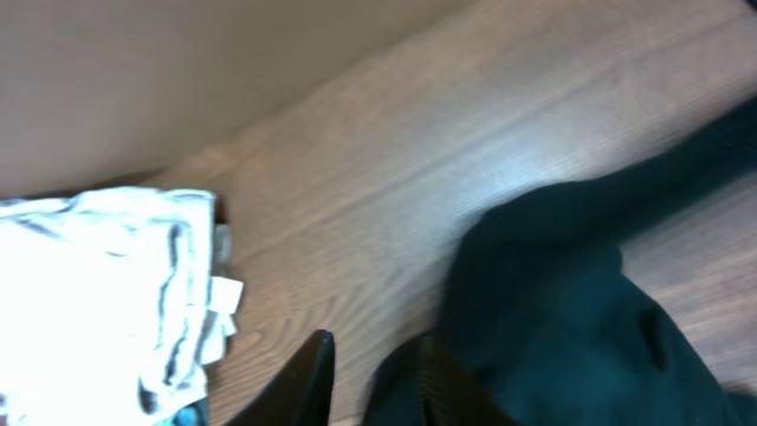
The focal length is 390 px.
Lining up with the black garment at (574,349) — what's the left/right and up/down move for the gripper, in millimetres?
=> That's 169 mm right and 180 mm down.
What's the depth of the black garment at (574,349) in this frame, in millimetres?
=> Estimated at 332 mm.
